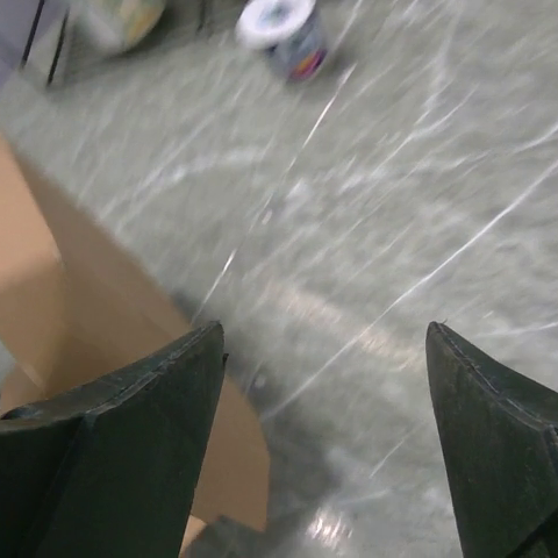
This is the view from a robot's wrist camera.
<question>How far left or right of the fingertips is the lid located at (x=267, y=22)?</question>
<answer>Left by 6.2 cm</answer>
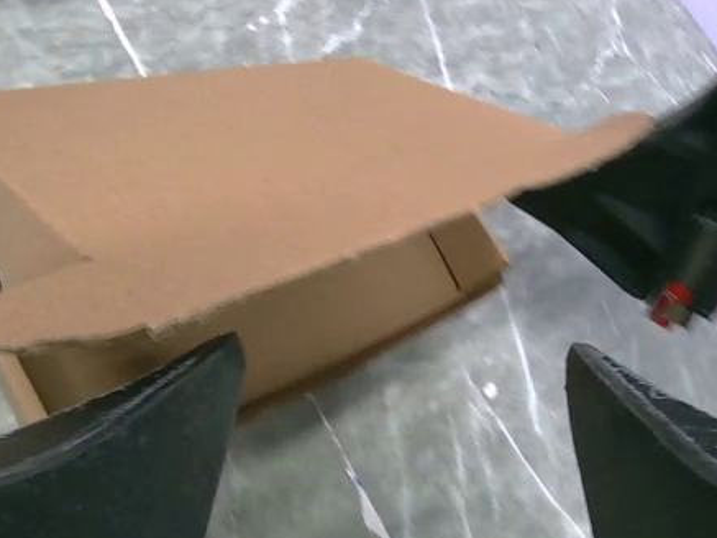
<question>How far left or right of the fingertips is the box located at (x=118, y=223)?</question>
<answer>Left by 6.3 cm</answer>
